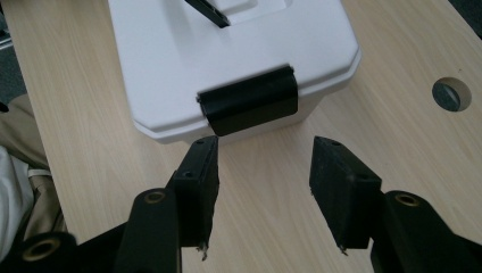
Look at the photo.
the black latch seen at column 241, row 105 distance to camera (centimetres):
17
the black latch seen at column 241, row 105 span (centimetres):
7
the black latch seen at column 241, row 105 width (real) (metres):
0.03
